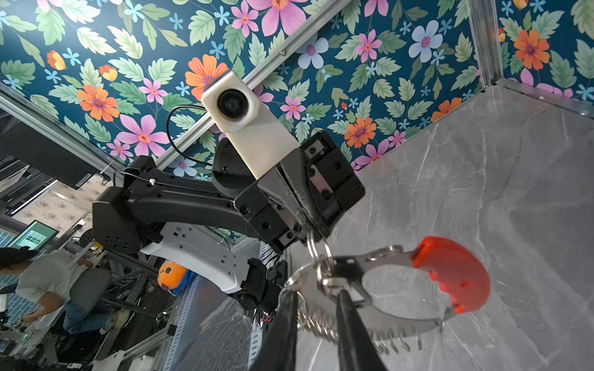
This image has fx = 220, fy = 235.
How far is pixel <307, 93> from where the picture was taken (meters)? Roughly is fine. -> Approximately 0.61 m.
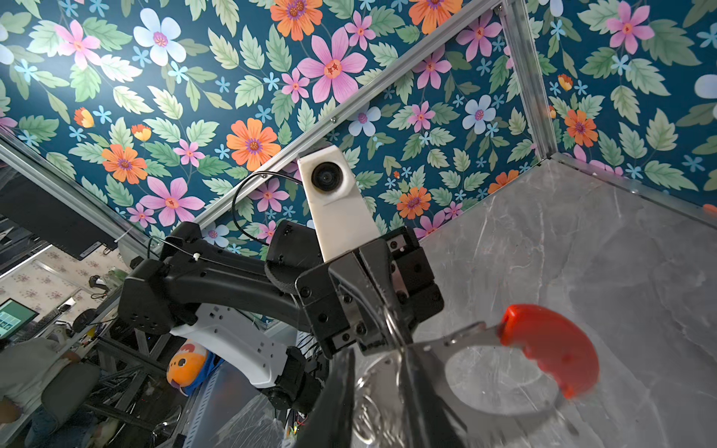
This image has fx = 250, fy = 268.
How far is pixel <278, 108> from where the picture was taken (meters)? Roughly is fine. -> Approximately 0.58 m.
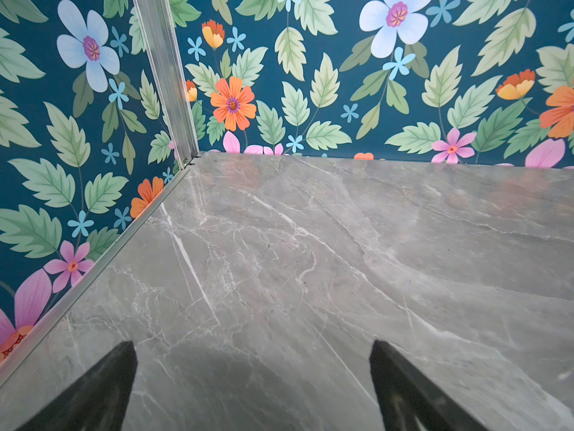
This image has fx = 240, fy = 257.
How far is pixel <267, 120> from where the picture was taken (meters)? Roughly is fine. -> Approximately 0.45 m.
